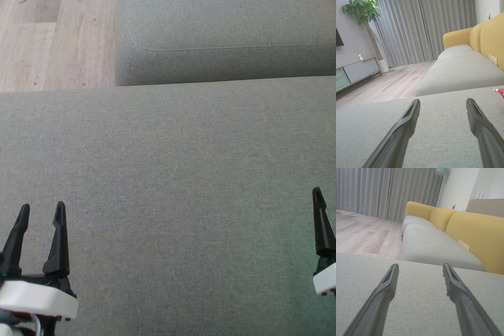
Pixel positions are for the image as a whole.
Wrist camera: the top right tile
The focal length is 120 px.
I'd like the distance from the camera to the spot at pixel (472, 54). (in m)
1.133 m.

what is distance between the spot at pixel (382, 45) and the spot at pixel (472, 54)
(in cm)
Estimated: 370.4 cm.

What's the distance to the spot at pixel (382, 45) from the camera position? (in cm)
Looks like 424.3 cm.

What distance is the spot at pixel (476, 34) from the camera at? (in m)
That's 1.518 m.

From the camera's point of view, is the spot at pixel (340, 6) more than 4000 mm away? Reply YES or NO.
NO.

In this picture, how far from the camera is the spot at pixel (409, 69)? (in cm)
Roughly 320.6 cm from the viewpoint.

